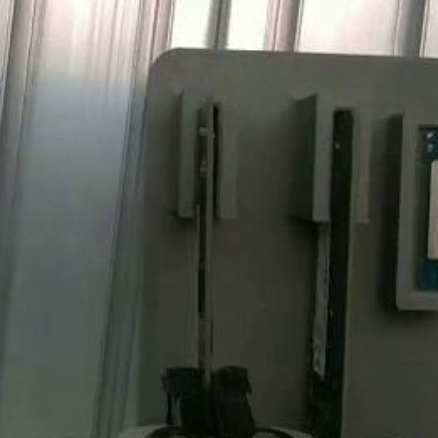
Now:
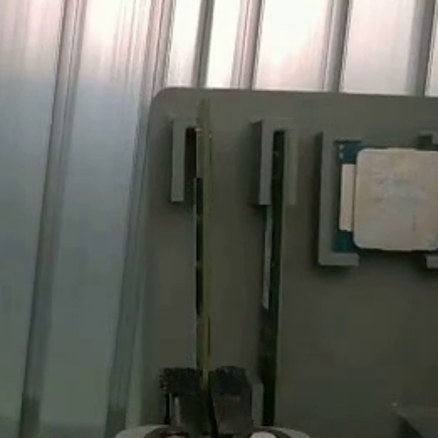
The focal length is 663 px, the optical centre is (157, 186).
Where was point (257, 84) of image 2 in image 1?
[302, 49]
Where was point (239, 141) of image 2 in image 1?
[278, 127]
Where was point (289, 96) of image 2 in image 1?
[352, 61]
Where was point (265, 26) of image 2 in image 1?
out of view
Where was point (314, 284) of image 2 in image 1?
[389, 335]
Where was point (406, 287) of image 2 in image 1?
out of view
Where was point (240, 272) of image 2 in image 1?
[280, 320]
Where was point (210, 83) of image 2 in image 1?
[233, 47]
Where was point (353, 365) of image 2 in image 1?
out of view
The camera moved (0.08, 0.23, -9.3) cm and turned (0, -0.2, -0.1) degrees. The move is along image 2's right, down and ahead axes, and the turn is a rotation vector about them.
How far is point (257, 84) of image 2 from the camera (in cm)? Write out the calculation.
In image 1: (302, 49)
Lens distortion: small
Corrected for the turn = (302, 49) rotated by (0, 0.2, 0.1) degrees = (305, 49)
Parallax in x = 305 − 257 = 48 px
Pixels from centre = 305 − 157 = 148 px
Depth = (focal length × move right − pixels from centre × move ahead) ÷ parallax = (663 × 0.08 − 148 × (-9.3)) ÷ 48 = (53.04 − (-1376.4)) ÷ 48 = 1429.44 ÷ 48 = 29.8 cm
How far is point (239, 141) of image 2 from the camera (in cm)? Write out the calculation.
In image 1: (278, 127)
Lens distortion: small
Corrected for the turn = (278, 127) rotated by (0, 0.2, 0.1) degrees = (280, 127)
Parallax in x = 280 − 239 = 41 px
Pixels from centre = 280 − 157 = 123 px
Depth = (focal length × move right − pixels from centre × move ahead) ÷ parallax = (663 × 0.08 − 123 × (-9.3)) ÷ 41 = (53.04 − (-1143.9)) ÷ 41 = 1196.94 ÷ 41 = 29.2 cm
